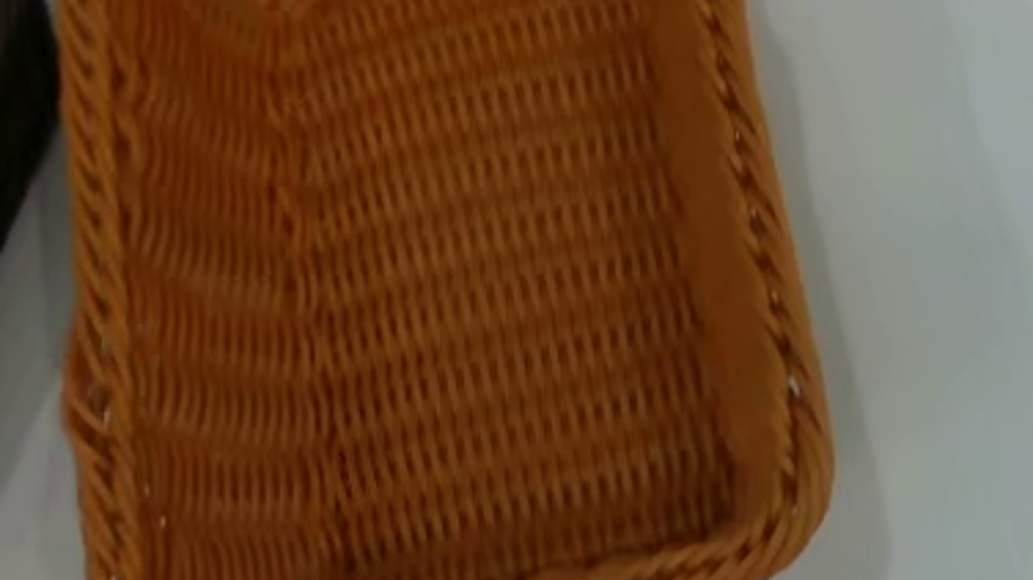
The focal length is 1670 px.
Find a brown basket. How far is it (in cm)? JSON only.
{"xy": [446, 377], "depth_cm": 51.9}
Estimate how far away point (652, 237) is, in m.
0.526
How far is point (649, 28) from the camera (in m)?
0.551
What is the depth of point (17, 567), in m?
0.533
